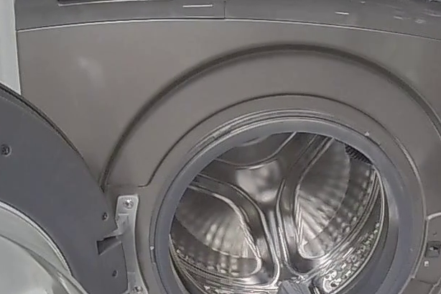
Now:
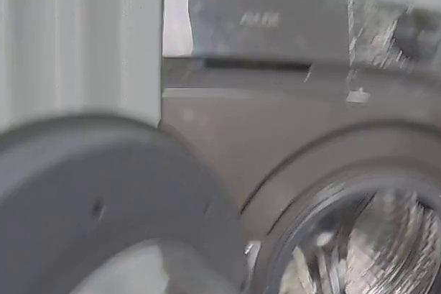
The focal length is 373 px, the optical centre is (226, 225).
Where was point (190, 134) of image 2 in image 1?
[50, 74]
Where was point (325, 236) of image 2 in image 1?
[270, 193]
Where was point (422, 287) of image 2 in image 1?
[369, 248]
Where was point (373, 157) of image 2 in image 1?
[271, 90]
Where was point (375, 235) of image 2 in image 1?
[324, 192]
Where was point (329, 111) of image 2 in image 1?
[205, 35]
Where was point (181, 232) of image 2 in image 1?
out of view
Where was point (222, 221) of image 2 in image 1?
[45, 166]
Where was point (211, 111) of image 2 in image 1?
[69, 46]
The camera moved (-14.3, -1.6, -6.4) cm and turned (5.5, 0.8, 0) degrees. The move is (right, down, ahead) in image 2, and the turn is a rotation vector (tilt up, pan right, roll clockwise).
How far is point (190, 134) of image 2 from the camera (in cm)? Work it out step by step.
Match in image 1: (50, 74)
Lens distortion: too large to triangulate
Estimated depth ≈ 41.7 cm
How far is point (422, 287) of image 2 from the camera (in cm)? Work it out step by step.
Match in image 1: (369, 248)
Lens distortion: too large to triangulate
Estimated depth ≈ 60.0 cm
